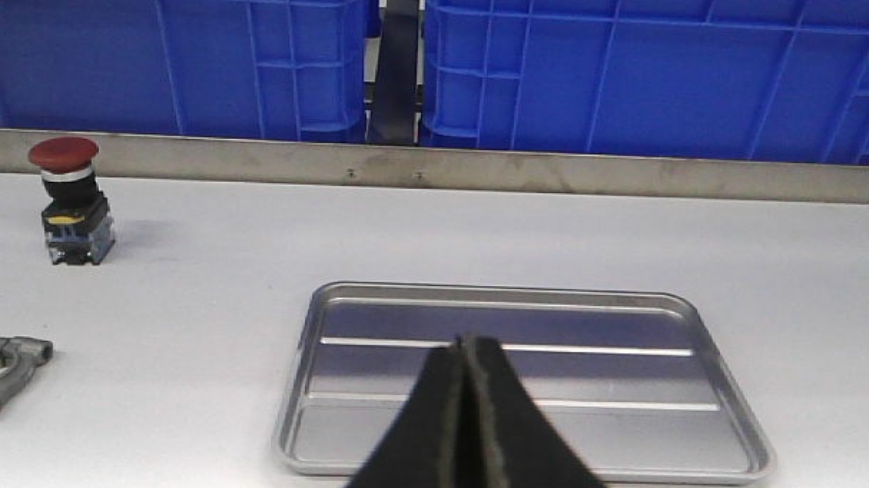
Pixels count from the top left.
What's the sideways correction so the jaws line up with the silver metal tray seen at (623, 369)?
right by 9.1 cm
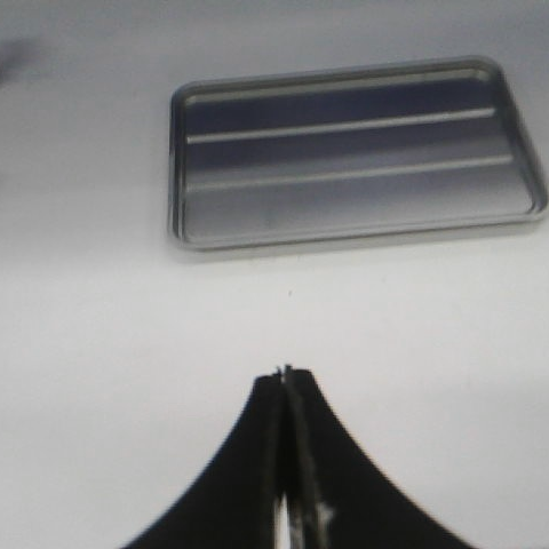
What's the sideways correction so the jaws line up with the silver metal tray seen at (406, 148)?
right by 8.3 cm
